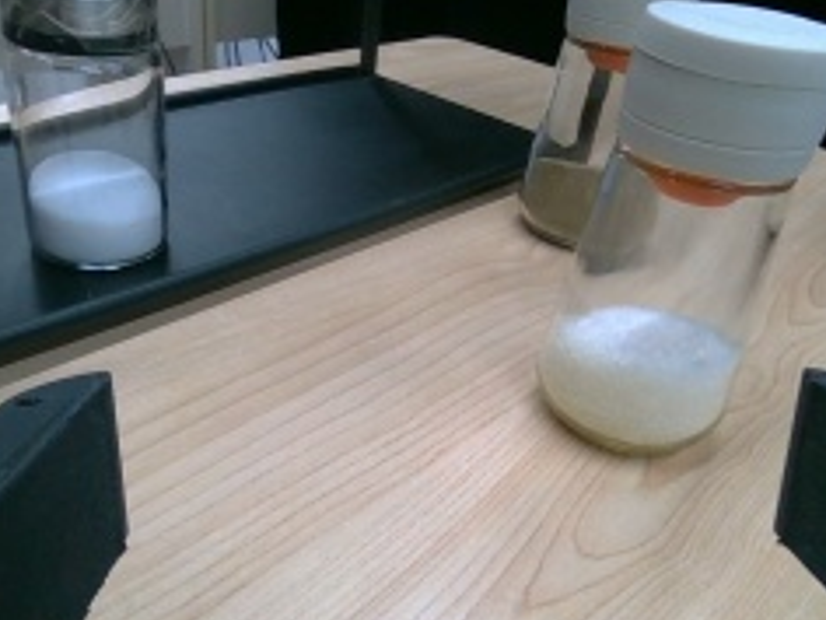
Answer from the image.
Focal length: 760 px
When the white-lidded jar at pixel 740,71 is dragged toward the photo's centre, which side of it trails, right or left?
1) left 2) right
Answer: 2
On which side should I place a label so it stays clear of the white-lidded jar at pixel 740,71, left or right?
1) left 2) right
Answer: 1
